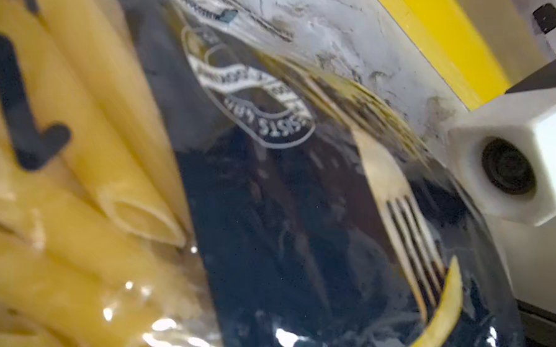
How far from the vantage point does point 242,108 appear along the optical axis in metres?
0.096

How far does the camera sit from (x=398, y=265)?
107mm

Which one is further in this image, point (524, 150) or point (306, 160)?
point (524, 150)

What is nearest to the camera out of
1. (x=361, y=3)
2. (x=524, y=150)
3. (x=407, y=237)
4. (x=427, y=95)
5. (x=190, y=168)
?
(x=190, y=168)

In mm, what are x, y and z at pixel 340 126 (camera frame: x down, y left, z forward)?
(-10, -14, 115)

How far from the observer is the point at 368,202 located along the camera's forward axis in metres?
0.108

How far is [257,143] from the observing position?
0.094m

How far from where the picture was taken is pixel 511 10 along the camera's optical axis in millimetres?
575

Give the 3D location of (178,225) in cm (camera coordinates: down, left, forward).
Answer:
(0.9, 1.9, 7.6)

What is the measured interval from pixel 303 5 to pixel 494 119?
15.7cm

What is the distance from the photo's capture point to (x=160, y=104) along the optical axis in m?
0.083

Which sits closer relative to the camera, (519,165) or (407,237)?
(407,237)

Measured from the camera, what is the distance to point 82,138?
7.0 centimetres

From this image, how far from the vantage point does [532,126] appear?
0.129 m

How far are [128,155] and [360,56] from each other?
9.94 inches

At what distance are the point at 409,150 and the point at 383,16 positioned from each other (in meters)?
0.235

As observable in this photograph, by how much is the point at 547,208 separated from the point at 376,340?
69mm

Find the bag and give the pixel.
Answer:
[319, 258]
